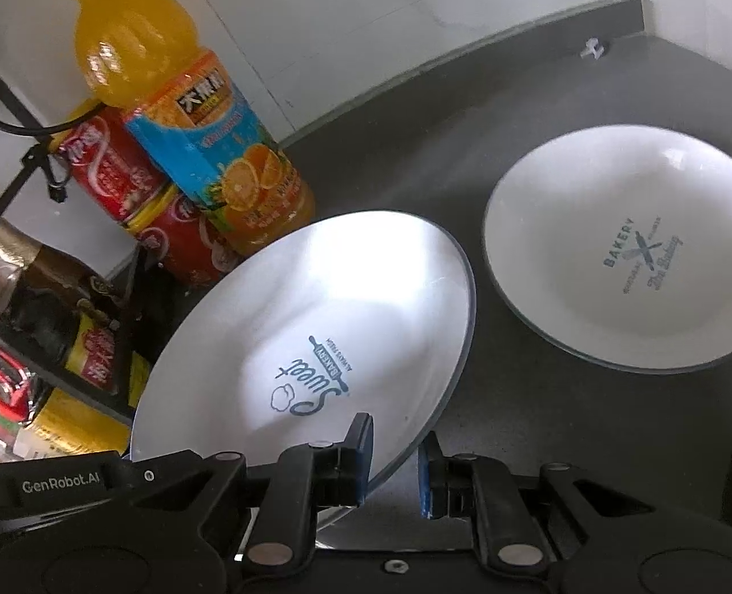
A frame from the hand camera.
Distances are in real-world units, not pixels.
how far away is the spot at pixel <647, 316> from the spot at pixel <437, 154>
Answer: 20.8 cm
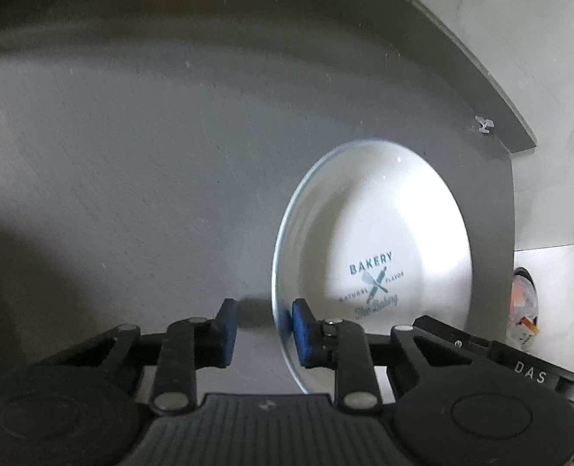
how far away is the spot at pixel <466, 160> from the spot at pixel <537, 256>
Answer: 67.4 cm
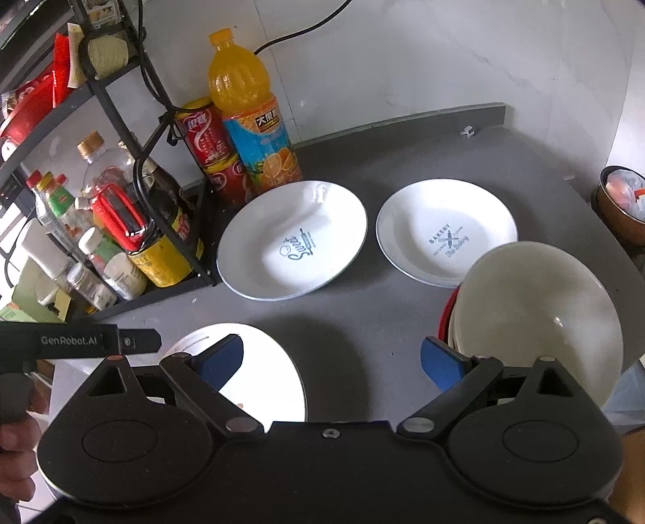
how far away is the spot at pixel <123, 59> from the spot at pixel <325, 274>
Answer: 37.2 cm
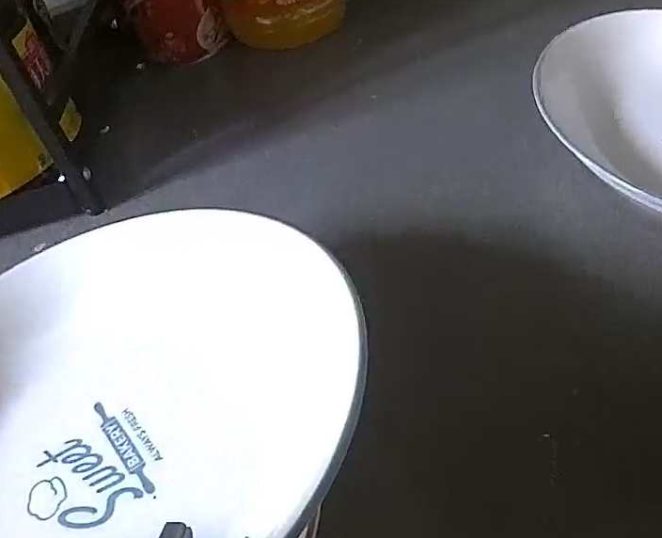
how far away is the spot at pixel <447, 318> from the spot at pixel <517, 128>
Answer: 12.2 cm
